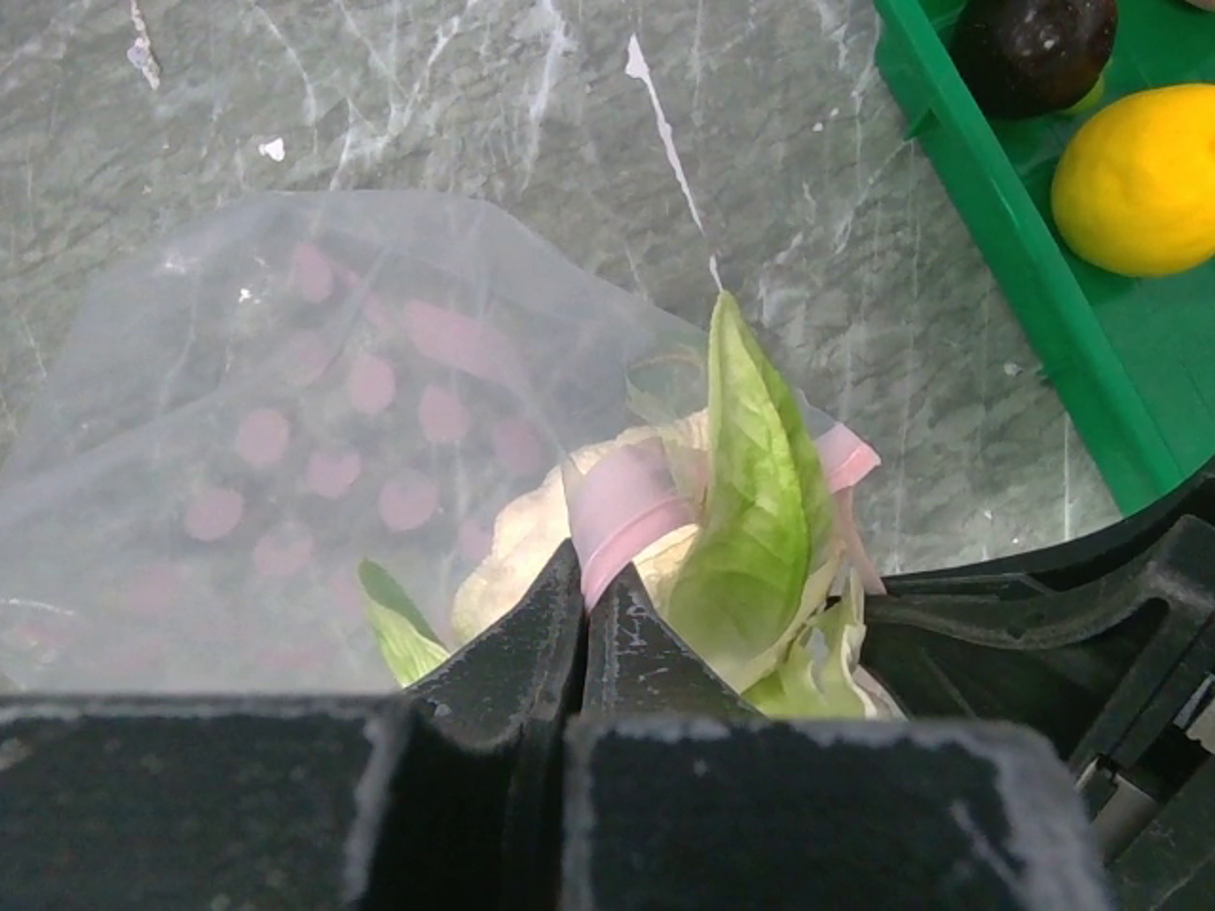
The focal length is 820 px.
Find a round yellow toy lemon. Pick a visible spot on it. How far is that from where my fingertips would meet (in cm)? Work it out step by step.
Where the fingertips would meet: at (598, 557), depth ≈ 14.9 cm
Round yellow toy lemon: at (1168, 162), depth ≈ 31.3 cm
Ahead = object depth − fingertip depth = 31.3 − 14.9 = 16.4 cm
Right of the fingertips ≈ 21.3 cm
Down from the fingertips ≈ -13.3 cm
Distance = √(ahead² + right² + down²) = √(16.4² + 21.3² + (-13.3)²) = 30.0 cm
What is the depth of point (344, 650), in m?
0.377
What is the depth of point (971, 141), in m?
0.323
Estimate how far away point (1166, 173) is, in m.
0.314
